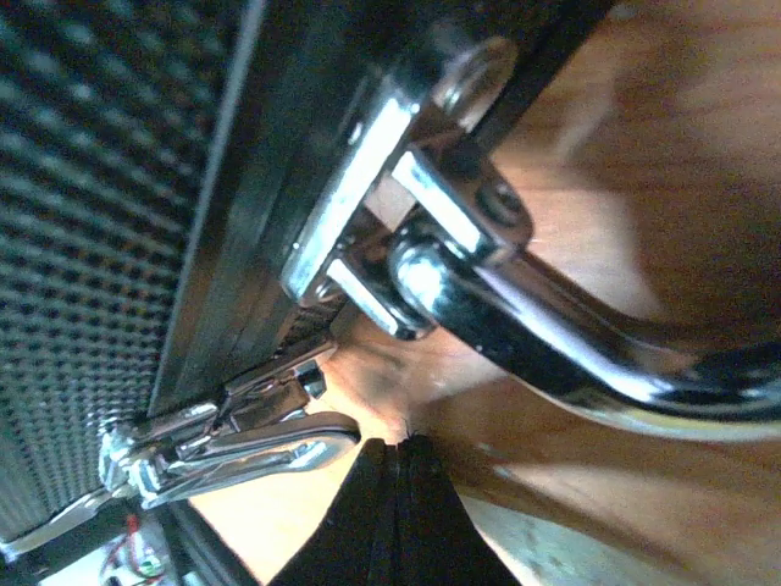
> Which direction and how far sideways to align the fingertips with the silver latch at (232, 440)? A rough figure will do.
Roughly 3 cm to the left.
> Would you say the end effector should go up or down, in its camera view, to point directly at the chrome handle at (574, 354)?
The answer is up.
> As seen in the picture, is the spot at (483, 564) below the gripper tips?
Yes.
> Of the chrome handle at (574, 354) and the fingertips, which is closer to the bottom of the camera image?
The fingertips are closer to the bottom edge than the chrome handle at (574, 354).
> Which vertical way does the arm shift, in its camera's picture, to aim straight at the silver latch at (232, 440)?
Camera frame says up.
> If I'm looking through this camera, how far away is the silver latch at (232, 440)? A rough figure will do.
Depth: 8 cm.
